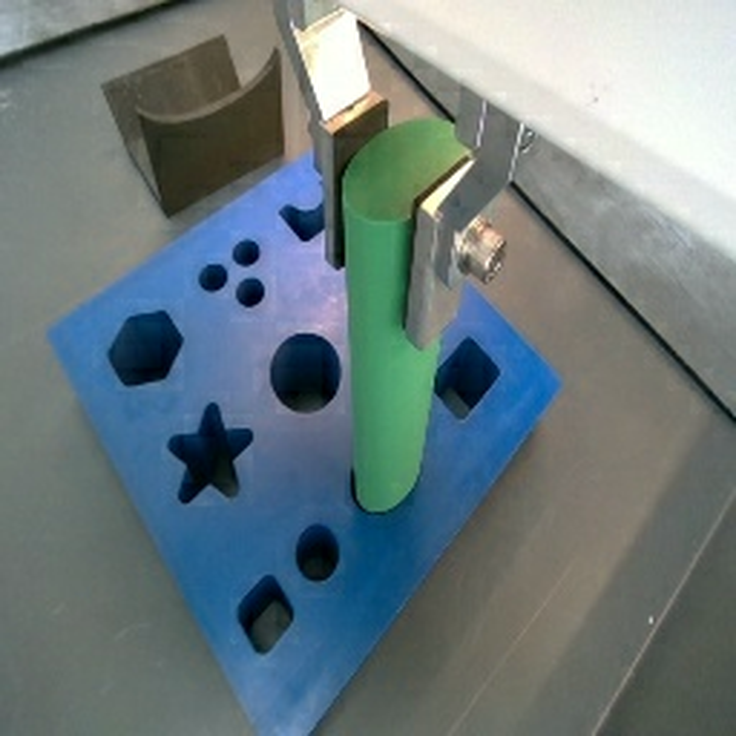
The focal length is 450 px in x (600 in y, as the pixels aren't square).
**Question:** depth check: pixel <125, 70> beyond pixel <150, 386>?
**Answer:** yep

**Question:** I'd like the distance from the camera to pixel <171, 145>. (in cm) Reply in plain English.
**Answer:** Close to 34.6cm.

**Question:** Does pixel <231, 159> appear closer to the camera than pixel <510, 633> in this picture?
**Answer:** nope

